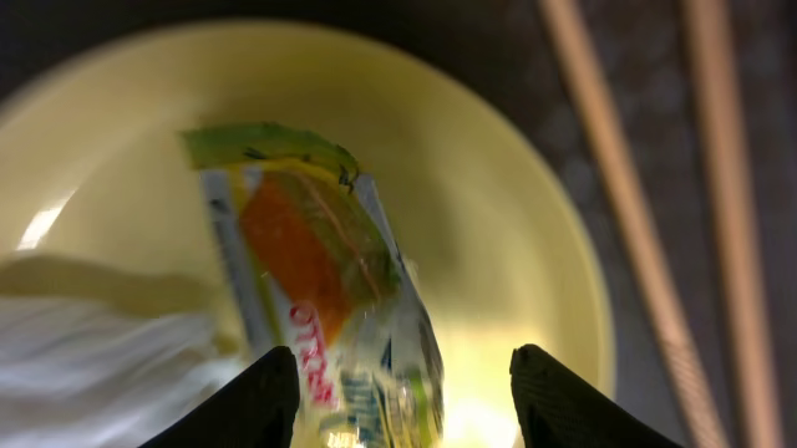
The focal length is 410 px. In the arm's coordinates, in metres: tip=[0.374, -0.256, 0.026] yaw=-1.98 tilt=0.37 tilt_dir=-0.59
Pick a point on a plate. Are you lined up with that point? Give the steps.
Plate: pixel (106, 238)
Going straight down, the gripper lands at: (392, 330)
Error right in the image ≈ -0.081 m
Error up in the image ≈ 0.028 m
Image right, in the arm's axes = (cos(yaw), sin(yaw)) = (cos(-1.98), sin(-1.98)) = (-0.398, -0.917)
Image up, in the arm's axes = (-sin(yaw), cos(yaw)) = (0.917, -0.398)
Move = error right · image right + error up · image up = -0.081 · (-0.398, -0.917) + 0.028 · (0.917, -0.398) = (0.058, 0.063) m
New position = tip + move = (0.374, -0.256) + (0.058, 0.063) = (0.432, -0.193) m
Distance to move = √(0.058² + 0.063²) = 0.086 m
Lined up (within 0.02 m)? 0.086 ≥ 0.02, so no
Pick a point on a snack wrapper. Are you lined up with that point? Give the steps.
Snack wrapper: pixel (325, 294)
Going straight down, the gripper lands at: (392, 330)
Error right in the image ≈ -0.018 m
Error up in the image ≈ 0.015 m
Image right, in the arm's axes = (cos(yaw), sin(yaw)) = (cos(-1.98), sin(-1.98)) = (-0.398, -0.917)
Image up, in the arm's axes = (-sin(yaw), cos(yaw)) = (0.917, -0.398)
Move = error right · image right + error up · image up = -0.018 · (-0.398, -0.917) + 0.015 · (0.917, -0.398) = (0.021, 0.011) m
New position = tip + move = (0.374, -0.256) + (0.021, 0.011) = (0.395, -0.245) m
Distance to move = √(0.021² + 0.011²) = 0.024 m
Lined up (within 0.02 m)? 0.024 ≥ 0.02, so no
